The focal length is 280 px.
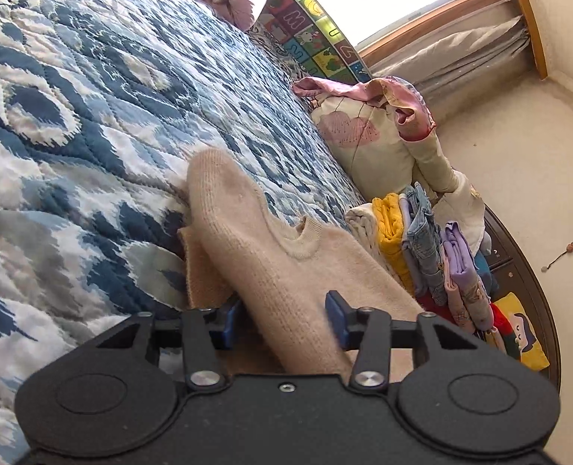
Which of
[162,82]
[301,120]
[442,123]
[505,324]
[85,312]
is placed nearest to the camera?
[85,312]

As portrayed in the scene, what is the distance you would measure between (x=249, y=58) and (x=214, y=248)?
0.798m

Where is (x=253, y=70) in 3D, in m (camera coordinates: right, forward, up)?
(-0.090, 0.652, 0.434)

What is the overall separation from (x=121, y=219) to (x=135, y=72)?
17.3 cm

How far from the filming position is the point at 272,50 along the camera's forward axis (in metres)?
1.264

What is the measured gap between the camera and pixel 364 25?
1.380m

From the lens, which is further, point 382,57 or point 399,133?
point 382,57

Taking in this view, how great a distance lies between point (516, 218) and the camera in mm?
1124

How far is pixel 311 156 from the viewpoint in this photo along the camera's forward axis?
24.45 inches

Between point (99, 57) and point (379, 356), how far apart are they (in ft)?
0.946

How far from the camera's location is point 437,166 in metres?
0.843

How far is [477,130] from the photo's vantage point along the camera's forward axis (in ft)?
5.073

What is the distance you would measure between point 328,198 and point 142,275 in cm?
42.1

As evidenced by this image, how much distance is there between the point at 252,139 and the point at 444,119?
6.607ft

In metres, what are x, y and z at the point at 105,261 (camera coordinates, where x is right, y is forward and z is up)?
(-0.087, 0.113, -0.014)

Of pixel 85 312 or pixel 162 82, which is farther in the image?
pixel 162 82

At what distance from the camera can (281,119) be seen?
56.7 cm

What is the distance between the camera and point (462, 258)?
1.676 feet

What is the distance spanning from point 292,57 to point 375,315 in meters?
1.697

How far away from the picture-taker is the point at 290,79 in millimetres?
1269

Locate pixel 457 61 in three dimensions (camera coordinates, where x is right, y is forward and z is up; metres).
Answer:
(1.140, 1.323, 1.142)

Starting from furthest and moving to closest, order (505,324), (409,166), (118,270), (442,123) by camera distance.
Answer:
(442,123), (409,166), (505,324), (118,270)

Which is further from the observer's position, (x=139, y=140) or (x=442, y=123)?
(x=442, y=123)
